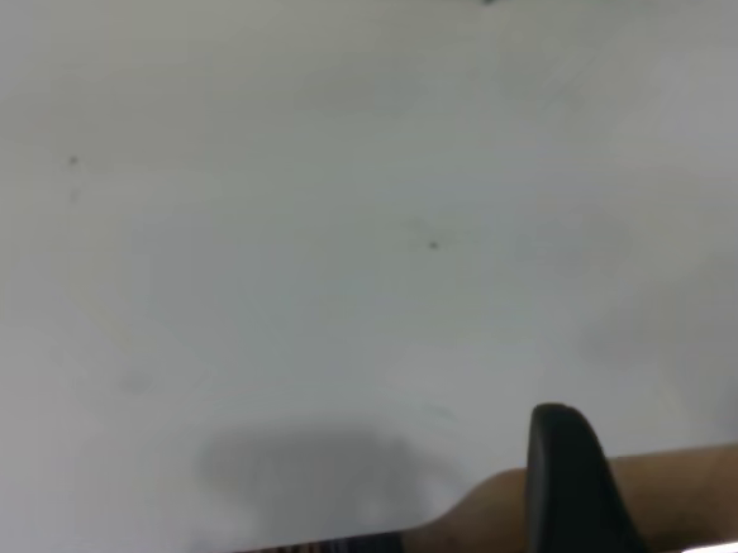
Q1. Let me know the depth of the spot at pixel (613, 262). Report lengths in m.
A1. 0.456 metres.

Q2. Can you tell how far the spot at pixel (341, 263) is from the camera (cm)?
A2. 45.4 centimetres.

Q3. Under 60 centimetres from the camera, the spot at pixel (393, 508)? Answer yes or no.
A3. Yes.

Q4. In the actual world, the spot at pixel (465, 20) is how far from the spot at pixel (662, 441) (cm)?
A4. 27.6 centimetres.

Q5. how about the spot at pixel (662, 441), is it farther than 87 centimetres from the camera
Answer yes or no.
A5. No.

